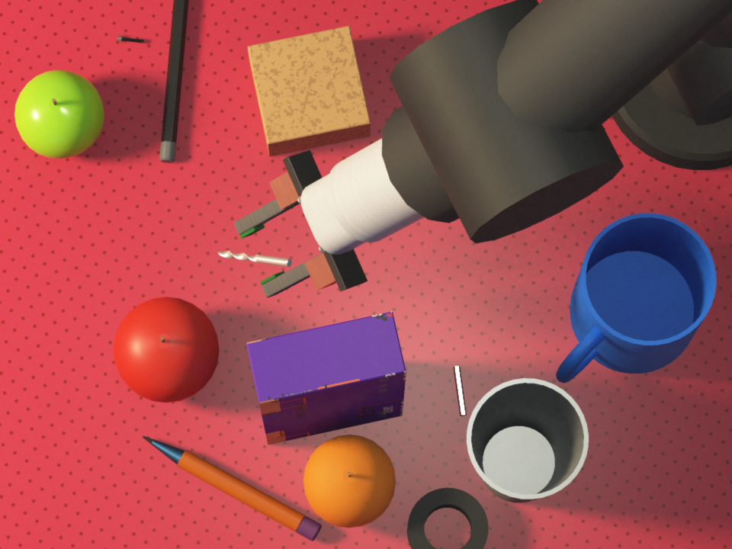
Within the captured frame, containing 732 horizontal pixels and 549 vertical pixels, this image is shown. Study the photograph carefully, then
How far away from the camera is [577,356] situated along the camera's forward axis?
1952 mm

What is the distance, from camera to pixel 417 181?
180.5cm

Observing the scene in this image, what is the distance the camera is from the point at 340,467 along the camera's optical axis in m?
1.974

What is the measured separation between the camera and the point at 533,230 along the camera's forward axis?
2.064 meters

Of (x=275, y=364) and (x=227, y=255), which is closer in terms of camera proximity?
(x=275, y=364)

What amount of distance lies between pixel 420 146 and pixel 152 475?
363 mm

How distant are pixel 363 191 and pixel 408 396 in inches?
9.30

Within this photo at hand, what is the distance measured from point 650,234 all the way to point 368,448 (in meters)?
0.237

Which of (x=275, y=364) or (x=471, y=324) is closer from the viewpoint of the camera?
(x=275, y=364)

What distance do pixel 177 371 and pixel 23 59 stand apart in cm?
26.5

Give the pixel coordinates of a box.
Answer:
(309,91)

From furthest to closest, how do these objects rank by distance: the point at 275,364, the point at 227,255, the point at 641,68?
the point at 227,255, the point at 275,364, the point at 641,68

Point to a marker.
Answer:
[239,490]

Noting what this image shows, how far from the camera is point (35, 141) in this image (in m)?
2.033

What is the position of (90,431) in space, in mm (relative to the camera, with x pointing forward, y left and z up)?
(2035, 188, -107)

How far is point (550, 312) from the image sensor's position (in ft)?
6.734

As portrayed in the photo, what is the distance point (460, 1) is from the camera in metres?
2.097

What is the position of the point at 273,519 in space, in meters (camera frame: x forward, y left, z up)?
(2.016, 0.063, -0.166)

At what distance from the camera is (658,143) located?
204.2cm
